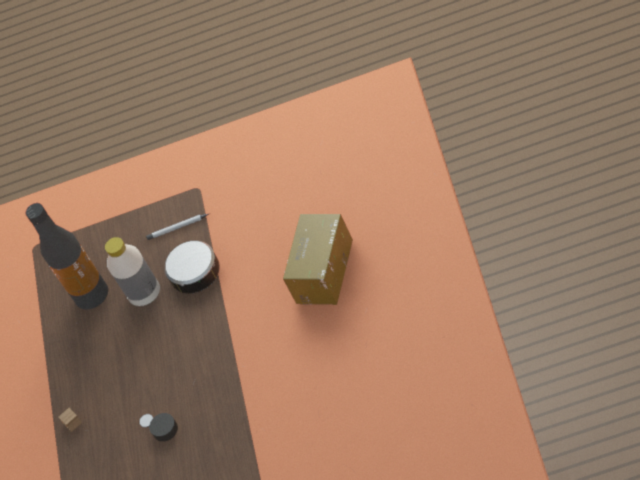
Distance from the pen at pixel (176, 226) to the bottle at pixel (68, 260)? Don't use digits. -> twenty-two centimetres
For this image, is the surface at (405, 166) less than 500 centimetres away from the camera? -> yep
The bottle at pixel (68, 260) is how far from the camera? Don't use digits. -> two hundred ninety-five centimetres
Measure how far the cap at pixel (163, 427) and the surface at (405, 166) are from each other. Don't use digits. -> fifty-eight centimetres
Along the viewing direction, how far away is the pen at pixel (176, 226)? Don't use digits. -> three hundred nine centimetres
In this picture, how far from the camera is the cap at pixel (163, 427)? Don't use digits. -> two hundred eighty-five centimetres
